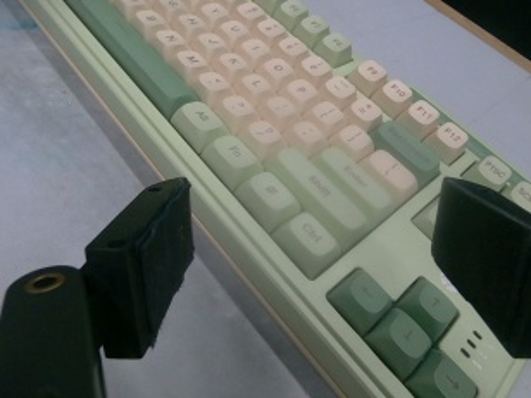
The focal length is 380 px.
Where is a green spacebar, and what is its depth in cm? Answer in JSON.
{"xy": [154, 74], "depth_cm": 17.3}
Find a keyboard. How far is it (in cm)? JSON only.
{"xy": [312, 147], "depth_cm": 17.0}
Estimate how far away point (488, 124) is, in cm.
28.9
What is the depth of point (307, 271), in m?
0.138
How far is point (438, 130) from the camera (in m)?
0.193
